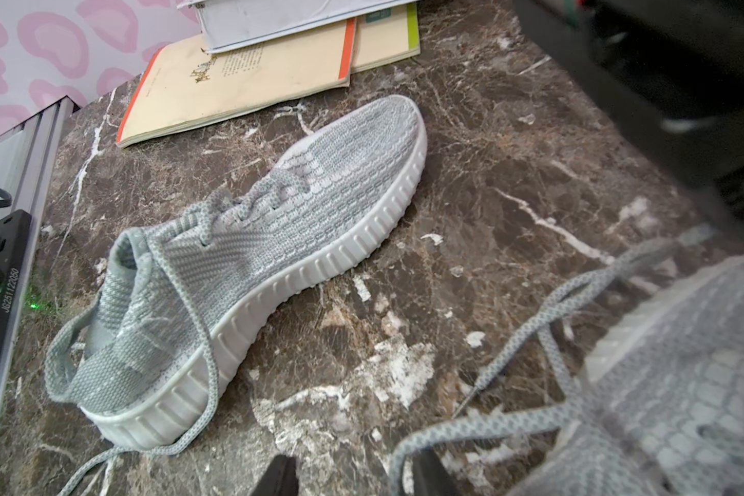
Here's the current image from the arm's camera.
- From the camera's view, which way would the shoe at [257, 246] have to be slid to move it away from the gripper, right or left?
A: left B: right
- A
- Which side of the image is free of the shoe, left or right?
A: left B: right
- B
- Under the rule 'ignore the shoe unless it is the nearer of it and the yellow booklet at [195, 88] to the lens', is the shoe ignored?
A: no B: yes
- A
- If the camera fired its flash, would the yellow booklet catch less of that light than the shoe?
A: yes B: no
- A
